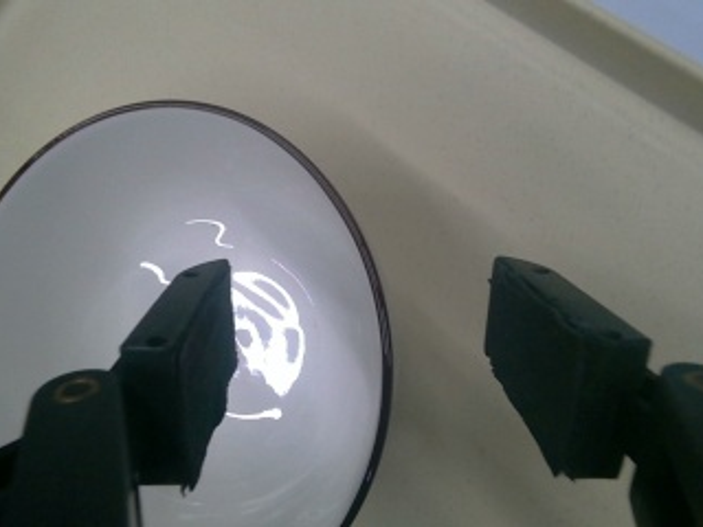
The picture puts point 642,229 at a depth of 5.5 inches.
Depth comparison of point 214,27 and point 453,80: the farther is point 214,27.
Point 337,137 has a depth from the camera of 6.4 inches.
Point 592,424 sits 2.9 inches from the camera.
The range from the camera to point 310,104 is 6.6 inches.
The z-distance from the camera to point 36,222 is 4.8 inches.
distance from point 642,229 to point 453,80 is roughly 2.8 inches
